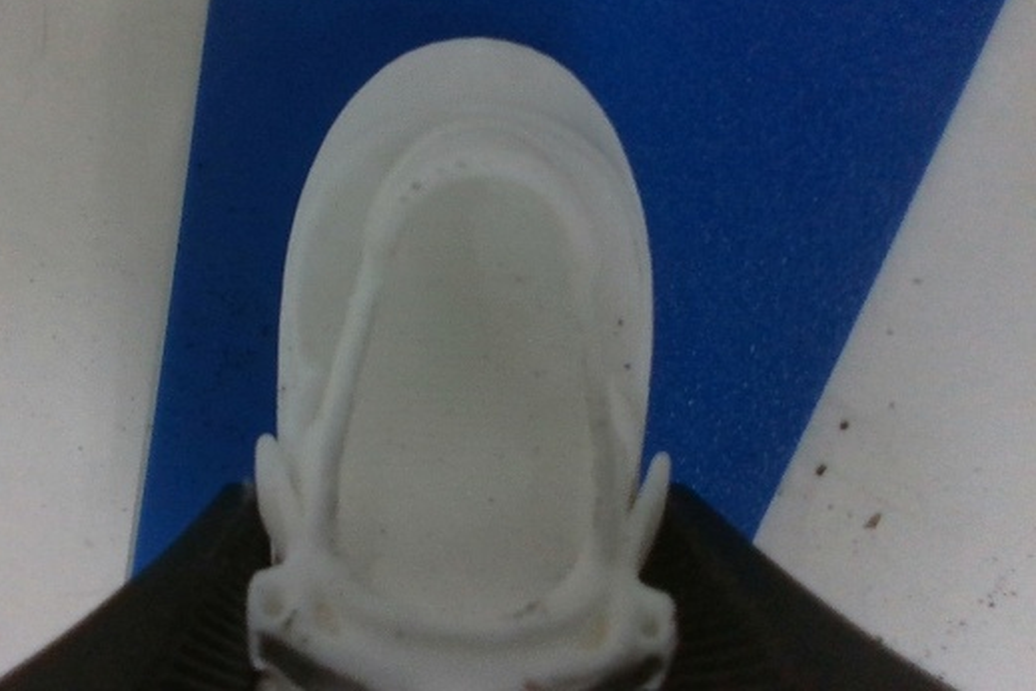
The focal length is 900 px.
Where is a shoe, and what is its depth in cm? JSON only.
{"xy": [462, 518], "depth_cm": 11.5}
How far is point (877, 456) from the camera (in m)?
0.136
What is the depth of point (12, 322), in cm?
15.4
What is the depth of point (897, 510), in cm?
13.8
